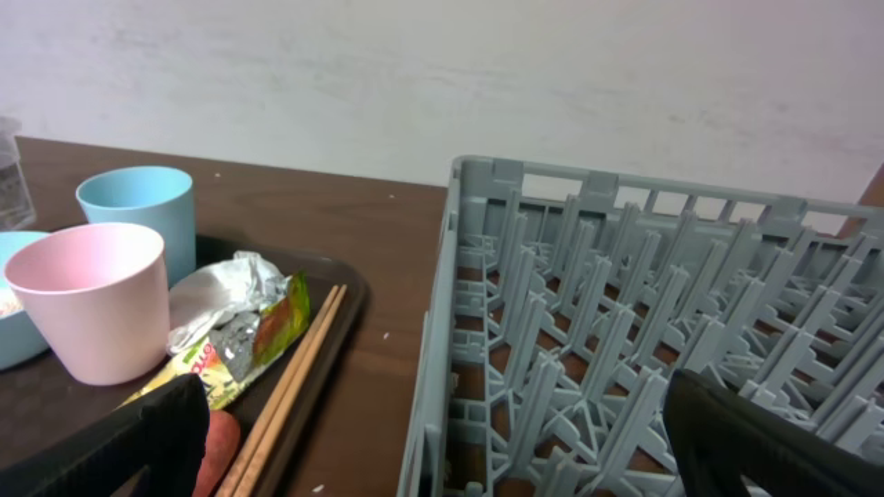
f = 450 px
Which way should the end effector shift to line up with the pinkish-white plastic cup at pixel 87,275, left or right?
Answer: left
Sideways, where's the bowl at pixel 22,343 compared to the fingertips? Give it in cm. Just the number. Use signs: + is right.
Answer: -25.5
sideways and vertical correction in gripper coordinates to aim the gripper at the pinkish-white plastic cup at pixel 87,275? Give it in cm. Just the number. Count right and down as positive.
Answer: (-22.9, 6.6)
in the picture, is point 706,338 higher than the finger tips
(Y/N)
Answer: Y.
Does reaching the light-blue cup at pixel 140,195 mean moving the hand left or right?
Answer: left
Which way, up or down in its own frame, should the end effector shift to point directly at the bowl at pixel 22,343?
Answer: down
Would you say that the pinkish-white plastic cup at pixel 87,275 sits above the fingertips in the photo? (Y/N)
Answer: Y.
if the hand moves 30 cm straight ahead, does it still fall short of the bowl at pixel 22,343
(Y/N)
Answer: N.
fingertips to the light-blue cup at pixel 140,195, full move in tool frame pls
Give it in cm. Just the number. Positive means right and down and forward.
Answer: (-24.2, 4.0, 27.0)
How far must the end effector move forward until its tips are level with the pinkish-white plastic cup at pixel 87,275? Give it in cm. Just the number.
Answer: 18.1
